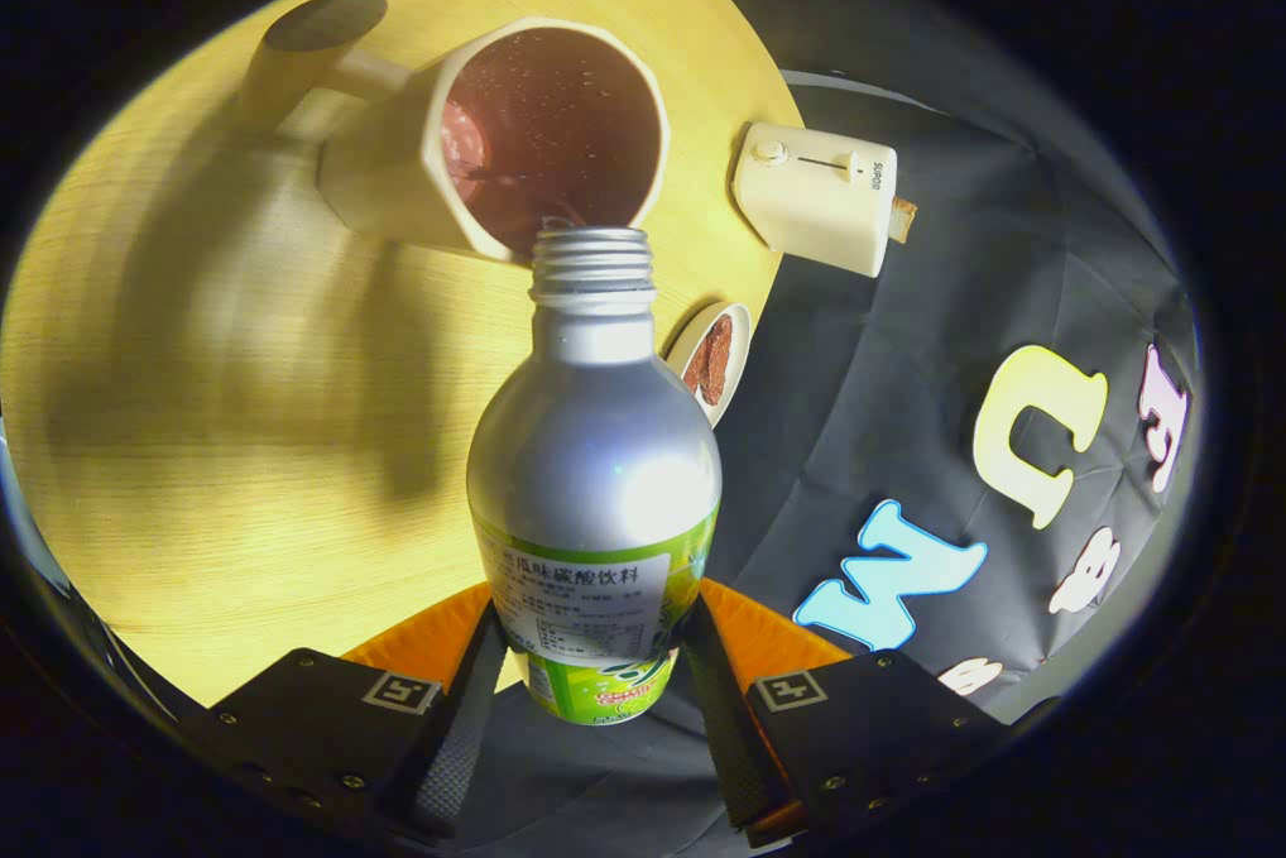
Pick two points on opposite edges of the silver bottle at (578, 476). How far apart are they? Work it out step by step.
True span ≈ 5.8 cm
Opposite edges: (470, 501), (716, 446)
Span in pixels = √((716 − 470)² + (501 − 446)²) = 252 px
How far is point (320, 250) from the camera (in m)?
0.140
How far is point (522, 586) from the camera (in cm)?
9.3
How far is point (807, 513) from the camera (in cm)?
63.5
